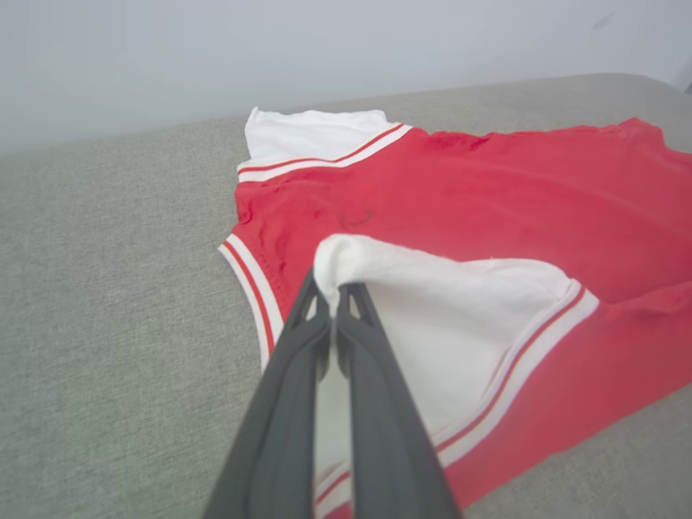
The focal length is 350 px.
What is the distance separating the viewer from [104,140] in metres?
0.330

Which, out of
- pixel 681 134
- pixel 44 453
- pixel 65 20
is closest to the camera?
pixel 44 453

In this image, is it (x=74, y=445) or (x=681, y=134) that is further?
(x=681, y=134)

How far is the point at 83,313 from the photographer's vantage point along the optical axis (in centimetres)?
20.4

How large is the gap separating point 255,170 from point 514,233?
0.206 meters

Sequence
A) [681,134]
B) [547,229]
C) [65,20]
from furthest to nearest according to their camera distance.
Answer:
[681,134] → [65,20] → [547,229]

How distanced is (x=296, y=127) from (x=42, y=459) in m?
0.301

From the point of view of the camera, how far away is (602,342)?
0.677 ft

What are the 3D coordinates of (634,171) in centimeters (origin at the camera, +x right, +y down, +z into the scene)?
(28.2, -8.5, 33.1)

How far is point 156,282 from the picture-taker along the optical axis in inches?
8.63

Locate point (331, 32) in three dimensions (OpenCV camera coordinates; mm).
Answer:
(-19, -317, 472)

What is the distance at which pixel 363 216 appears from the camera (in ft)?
0.858

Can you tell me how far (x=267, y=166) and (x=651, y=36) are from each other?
35.42 inches

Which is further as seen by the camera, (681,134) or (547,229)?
(681,134)

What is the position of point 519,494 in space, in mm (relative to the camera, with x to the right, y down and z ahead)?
(85, 115, 171)

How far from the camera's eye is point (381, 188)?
0.283 m

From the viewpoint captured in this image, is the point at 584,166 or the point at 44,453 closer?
the point at 44,453

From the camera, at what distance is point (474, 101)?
0.409 m

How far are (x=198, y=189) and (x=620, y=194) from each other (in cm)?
36.4

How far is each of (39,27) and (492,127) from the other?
50.7 cm

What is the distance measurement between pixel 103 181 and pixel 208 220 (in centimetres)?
10.9

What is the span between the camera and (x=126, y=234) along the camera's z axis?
243 mm

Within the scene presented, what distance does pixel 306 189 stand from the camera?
0.263 m
